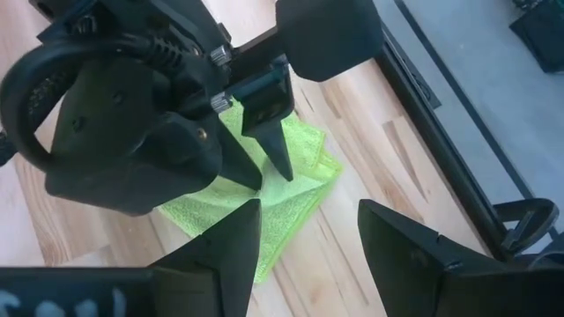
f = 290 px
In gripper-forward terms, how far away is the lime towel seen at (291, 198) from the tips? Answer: Roughly 0.151 m
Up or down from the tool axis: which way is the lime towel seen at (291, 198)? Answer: Down
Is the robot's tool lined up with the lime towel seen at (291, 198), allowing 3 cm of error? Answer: No
